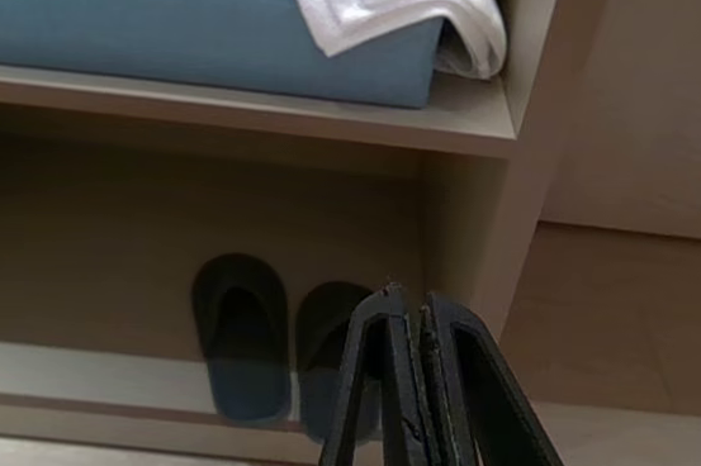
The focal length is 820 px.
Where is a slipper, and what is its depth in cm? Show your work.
Location: (238, 294)
Opposite edges: (201, 341), (287, 337)
Apparent span = √((287 − 201)² + (341 − 337)²) = 86 px
Actual span ≈ 9.7 cm
Depth = focal length × actual span / apparent span = 820 × 9.7 / 86 = 92.5 cm
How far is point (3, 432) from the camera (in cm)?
89.6
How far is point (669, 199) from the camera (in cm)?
126.1
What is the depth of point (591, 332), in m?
1.13
